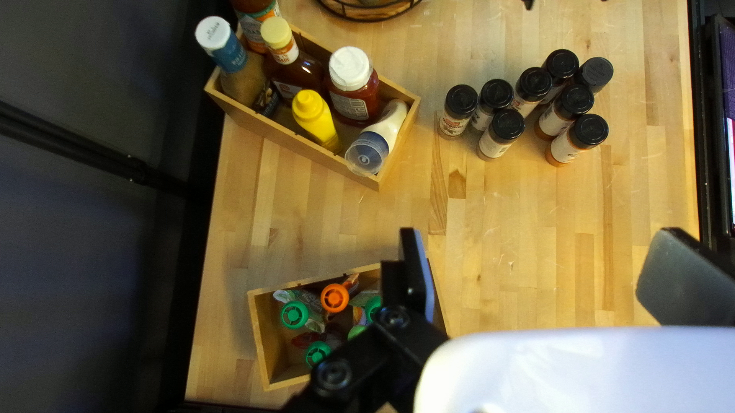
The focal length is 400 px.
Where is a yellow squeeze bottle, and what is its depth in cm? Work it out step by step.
Location: (312, 115)
Edges: (307, 131), (330, 112)
Span in the image = √((330 − 307)² + (131 − 112)²) = 30 px
Physical span ≈ 4.0 cm
Distance from the camera = focal length × physical span / span in the image = 400 × 4.0 / 30 = 53.3 cm
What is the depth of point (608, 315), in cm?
59.9
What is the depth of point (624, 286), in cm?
60.5
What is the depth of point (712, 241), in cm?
61.0
